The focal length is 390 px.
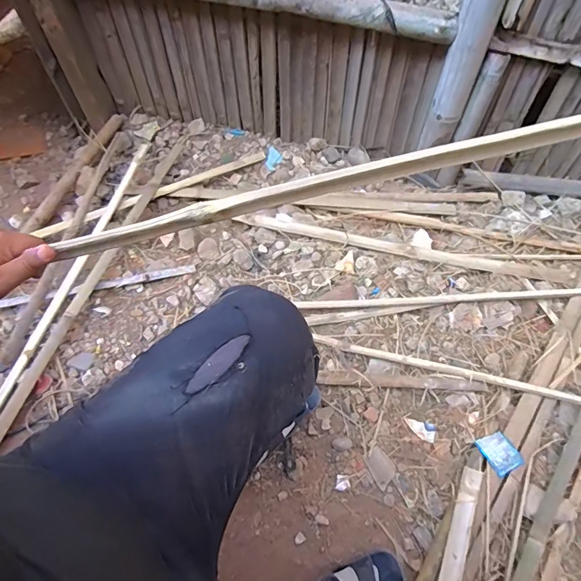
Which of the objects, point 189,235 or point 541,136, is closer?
point 541,136

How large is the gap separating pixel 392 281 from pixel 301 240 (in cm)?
25.9

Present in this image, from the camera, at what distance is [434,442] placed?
808 mm

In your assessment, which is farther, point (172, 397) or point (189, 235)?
point (189, 235)

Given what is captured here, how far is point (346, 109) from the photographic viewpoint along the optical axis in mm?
1073

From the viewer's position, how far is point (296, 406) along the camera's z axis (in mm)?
463

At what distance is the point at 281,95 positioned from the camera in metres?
1.084

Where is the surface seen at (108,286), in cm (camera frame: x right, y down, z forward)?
(-43.1, -0.9, 93.4)

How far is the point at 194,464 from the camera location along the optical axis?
15.88 inches

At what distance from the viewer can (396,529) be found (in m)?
0.740

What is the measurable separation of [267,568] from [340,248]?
700 millimetres

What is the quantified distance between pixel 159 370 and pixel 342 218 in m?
0.744

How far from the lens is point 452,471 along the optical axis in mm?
771

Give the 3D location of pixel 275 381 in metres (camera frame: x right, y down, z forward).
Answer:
(-0.017, 0.100, 0.434)

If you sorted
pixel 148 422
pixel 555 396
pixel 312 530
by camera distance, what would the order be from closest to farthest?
pixel 148 422 < pixel 312 530 < pixel 555 396

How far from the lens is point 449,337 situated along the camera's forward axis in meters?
0.912

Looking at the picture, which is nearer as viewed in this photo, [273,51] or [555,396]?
[555,396]

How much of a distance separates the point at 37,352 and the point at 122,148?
2.129 ft

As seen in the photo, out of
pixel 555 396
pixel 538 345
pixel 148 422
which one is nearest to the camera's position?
pixel 148 422

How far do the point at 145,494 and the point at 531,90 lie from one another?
3.587 ft

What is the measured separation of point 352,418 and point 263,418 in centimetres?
44.9

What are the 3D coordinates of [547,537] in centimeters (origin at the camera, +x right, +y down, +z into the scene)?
(45.8, 44.1, 70.2)

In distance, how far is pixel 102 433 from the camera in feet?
1.340
